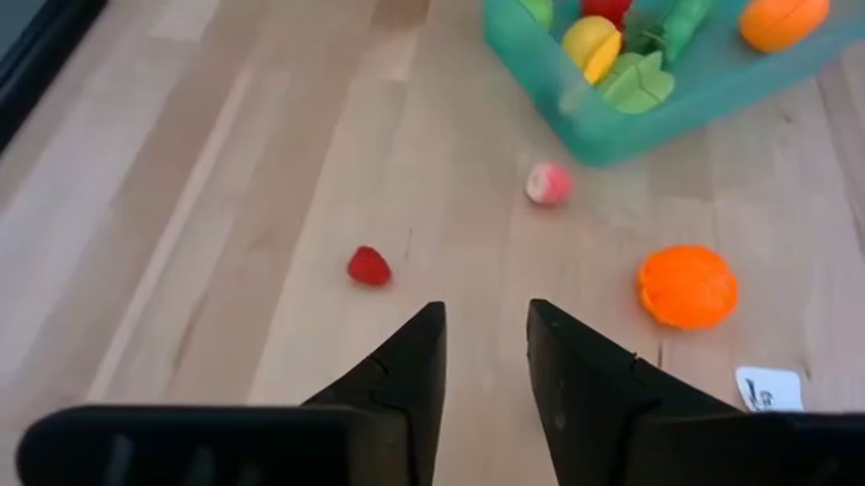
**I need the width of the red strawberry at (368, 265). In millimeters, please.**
25

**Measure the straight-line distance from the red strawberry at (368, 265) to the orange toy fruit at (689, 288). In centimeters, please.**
18.6

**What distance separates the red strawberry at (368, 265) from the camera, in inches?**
10.5

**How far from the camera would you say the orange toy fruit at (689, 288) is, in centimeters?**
24.6

